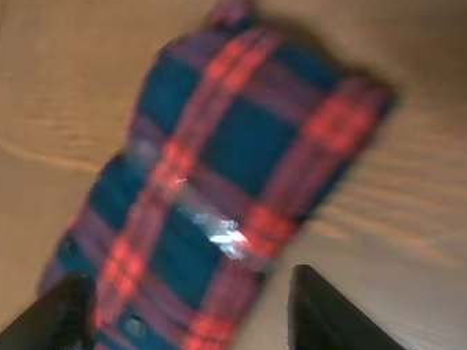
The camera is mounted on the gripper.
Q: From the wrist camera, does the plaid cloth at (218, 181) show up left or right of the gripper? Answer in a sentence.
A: From the hand's current position, the plaid cloth at (218, 181) is to the right.
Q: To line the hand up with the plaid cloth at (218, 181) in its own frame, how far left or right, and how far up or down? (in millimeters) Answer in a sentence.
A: Aligning the claw with the plaid cloth at (218, 181) in the gripper's own frame takes 24 millimetres right and 80 millimetres down.
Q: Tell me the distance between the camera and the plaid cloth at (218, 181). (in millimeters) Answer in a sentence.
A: The plaid cloth at (218, 181) has a depth from the camera of 283 millimetres.
